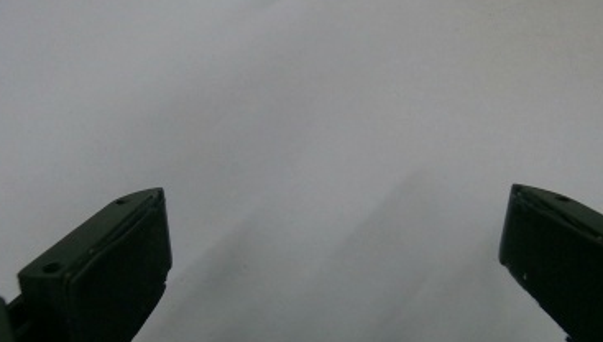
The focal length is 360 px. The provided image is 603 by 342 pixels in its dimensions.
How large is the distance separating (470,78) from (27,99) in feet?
0.62

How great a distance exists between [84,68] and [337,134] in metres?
0.12

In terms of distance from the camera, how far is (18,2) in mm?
176

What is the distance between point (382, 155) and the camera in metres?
0.14

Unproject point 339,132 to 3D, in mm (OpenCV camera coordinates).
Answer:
(15, -15, 141)

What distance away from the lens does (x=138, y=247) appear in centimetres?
7.4

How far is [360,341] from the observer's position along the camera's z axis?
0.358 feet

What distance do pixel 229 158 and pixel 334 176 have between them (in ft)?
0.13

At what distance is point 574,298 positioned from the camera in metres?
0.07

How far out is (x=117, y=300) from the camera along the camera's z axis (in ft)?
0.22

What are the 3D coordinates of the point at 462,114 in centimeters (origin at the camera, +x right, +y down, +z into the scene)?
(6.4, -2.3, 14.3)

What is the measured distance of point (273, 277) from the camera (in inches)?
4.65

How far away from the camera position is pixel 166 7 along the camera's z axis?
0.17 m

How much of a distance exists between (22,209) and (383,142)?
0.454 ft

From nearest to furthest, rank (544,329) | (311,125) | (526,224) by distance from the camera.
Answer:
(526,224)
(544,329)
(311,125)

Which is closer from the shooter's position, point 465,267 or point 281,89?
point 465,267

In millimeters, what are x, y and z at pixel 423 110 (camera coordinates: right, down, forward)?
(49, -24, 144)

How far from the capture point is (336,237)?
123mm

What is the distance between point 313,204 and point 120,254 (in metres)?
0.07

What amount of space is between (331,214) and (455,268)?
0.148ft

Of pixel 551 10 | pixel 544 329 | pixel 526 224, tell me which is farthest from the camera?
pixel 551 10

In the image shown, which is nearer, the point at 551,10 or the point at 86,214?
the point at 86,214

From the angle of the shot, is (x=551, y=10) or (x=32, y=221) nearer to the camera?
(x=32, y=221)
